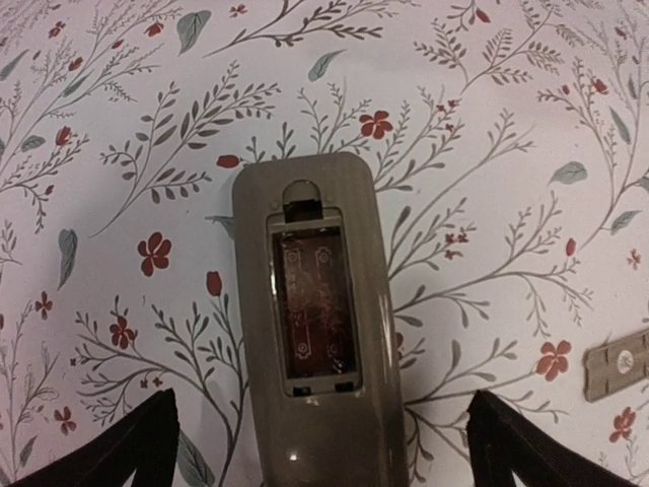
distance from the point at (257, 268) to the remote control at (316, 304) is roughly 2.1 centimeters
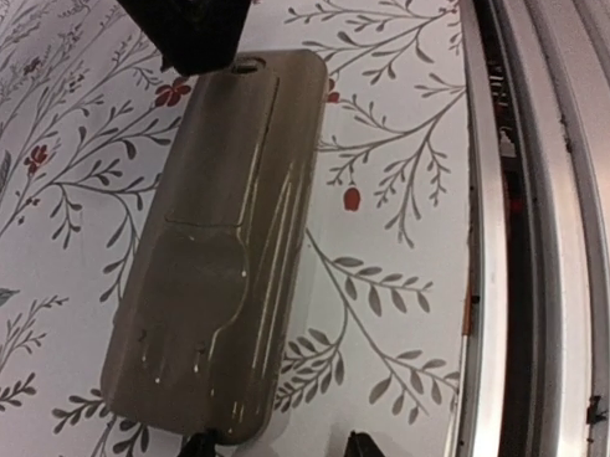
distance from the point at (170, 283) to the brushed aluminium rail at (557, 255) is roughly 11.4 centimeters
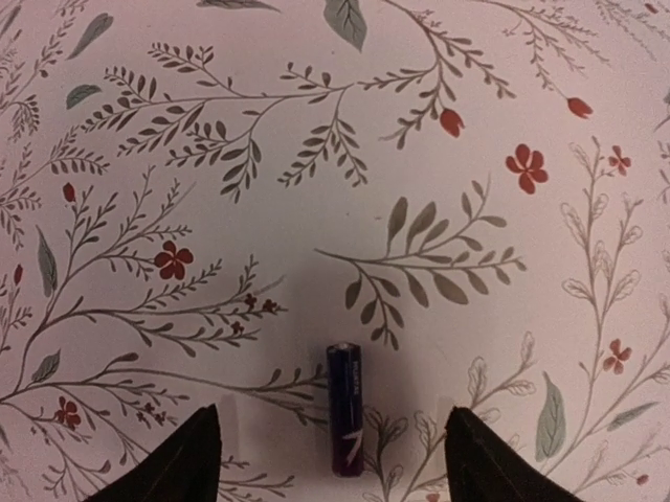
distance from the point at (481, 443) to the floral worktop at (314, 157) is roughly 9.7 centimeters
